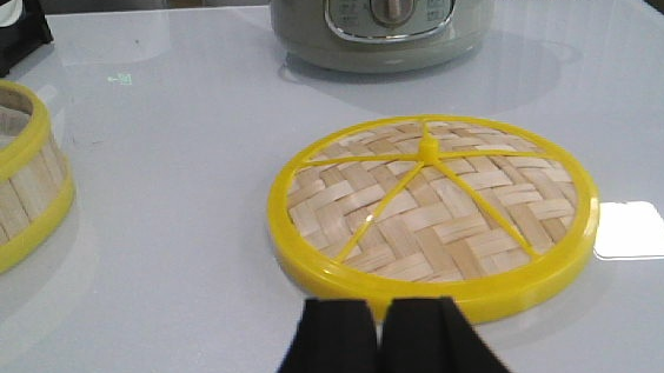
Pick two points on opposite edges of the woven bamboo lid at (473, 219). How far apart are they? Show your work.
True size ≈ 20.8 cm
Opposite edges: (268, 209), (596, 225)
Size in the image = √((596 − 268)² + (225 − 209)²) = 328 px
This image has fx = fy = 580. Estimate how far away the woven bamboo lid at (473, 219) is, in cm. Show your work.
Distance = focal length × true size / size in the image = 580 × 20.8 / 328 = 36.8 cm
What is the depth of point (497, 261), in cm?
32.6
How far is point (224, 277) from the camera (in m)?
0.361
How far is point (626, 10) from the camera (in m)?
0.756
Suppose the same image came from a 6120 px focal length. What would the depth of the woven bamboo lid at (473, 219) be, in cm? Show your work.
Distance = focal length × true size / size in the image = 6120 × 20.8 / 328 = 388.1 cm
